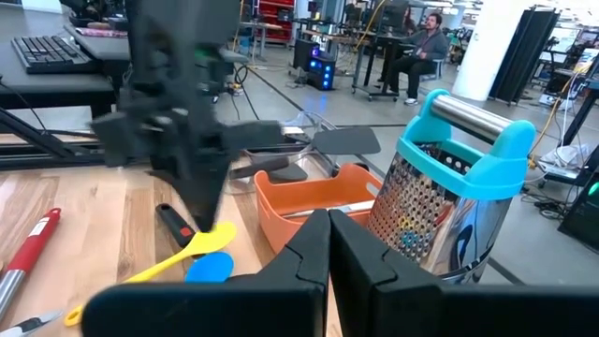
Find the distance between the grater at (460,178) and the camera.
27 centimeters
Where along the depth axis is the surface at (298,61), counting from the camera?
501 centimeters
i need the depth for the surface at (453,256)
30 centimeters
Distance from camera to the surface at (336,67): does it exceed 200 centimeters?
yes
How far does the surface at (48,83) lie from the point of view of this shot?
75 centimeters
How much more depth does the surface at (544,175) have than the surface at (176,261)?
256 centimeters
